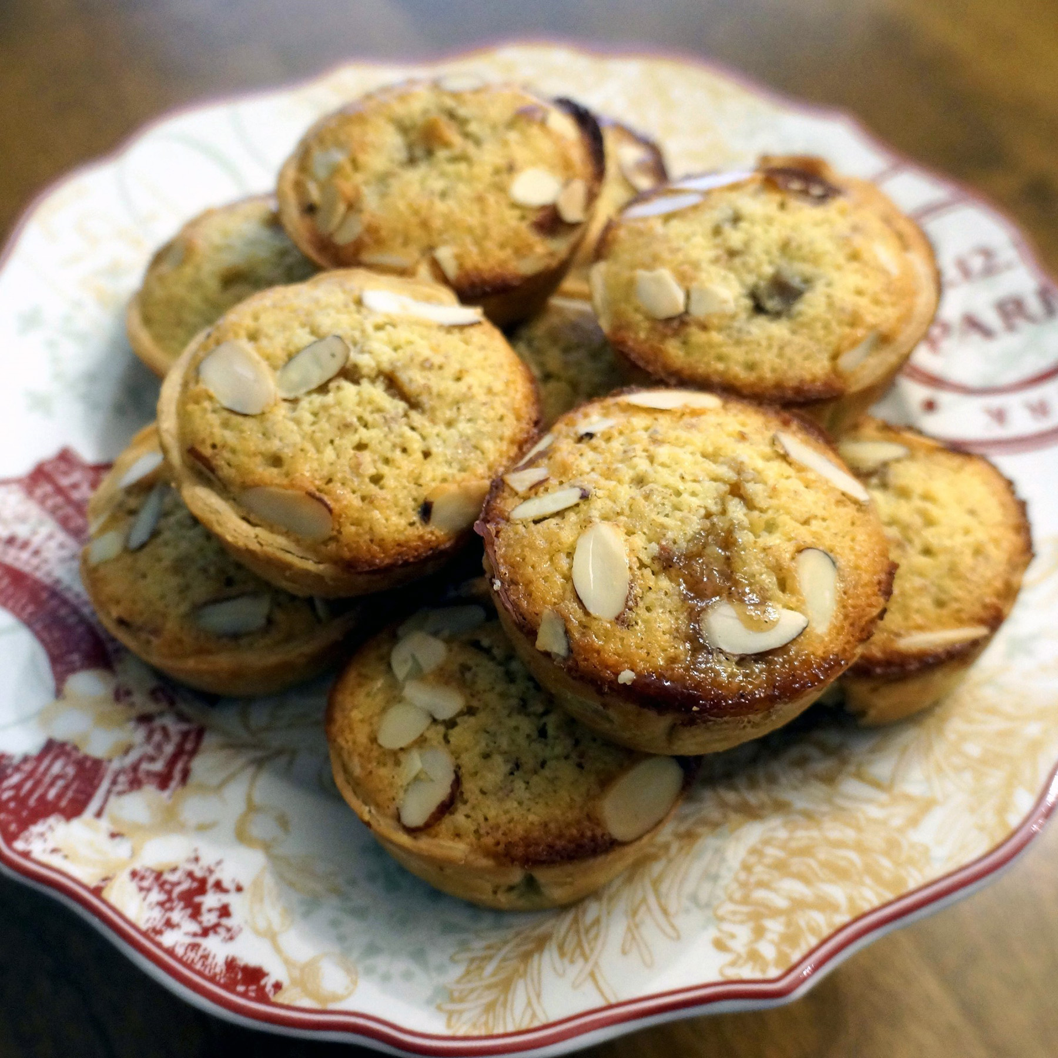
[INFO] point x=739, y=814 range from camera: 24 cm
[INFO] Distance (the sliced almond seen at x=420, y=308, the frangipane tart seen at x=685, y=567): 7 cm
[INFO] point x=739, y=814 / point x=629, y=458 distance: 7 cm
[INFO] point x=399, y=204 camera depth: 25 cm
[INFO] the frangipane tart seen at x=685, y=567 depth from viewpoint: 21 cm
[INFO] distance between point x=947, y=608 and point x=399, y=204: 12 cm
